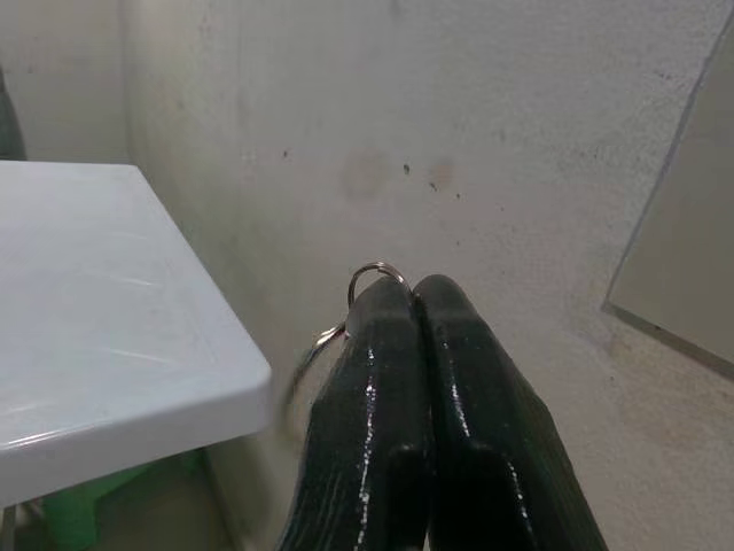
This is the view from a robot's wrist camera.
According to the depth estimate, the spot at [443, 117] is 11.6 inches from the camera.
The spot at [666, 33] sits 7.0 inches from the camera.
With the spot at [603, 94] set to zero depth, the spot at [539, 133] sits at 1.2 inches.
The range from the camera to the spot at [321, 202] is 18.7 inches.
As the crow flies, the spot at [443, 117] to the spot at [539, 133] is 3.1 inches.
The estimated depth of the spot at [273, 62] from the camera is 21.8 inches.
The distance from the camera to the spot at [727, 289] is 6.6 inches.
